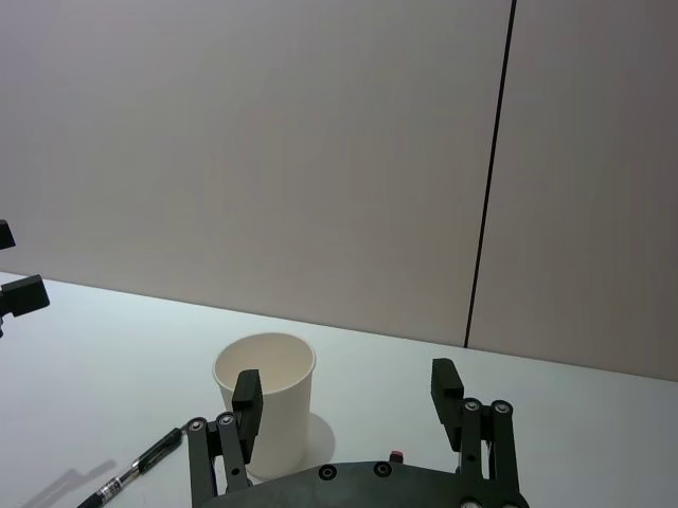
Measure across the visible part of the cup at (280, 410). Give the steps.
Actual size ~ 13.0 cm
Opposite edges: (253, 335), (300, 462)
Size in pixels = sqrt((300 - 253)**2 + (462 - 335)**2) = 135 px
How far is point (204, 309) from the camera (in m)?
0.649
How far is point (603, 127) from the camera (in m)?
0.417
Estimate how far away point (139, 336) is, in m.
0.578
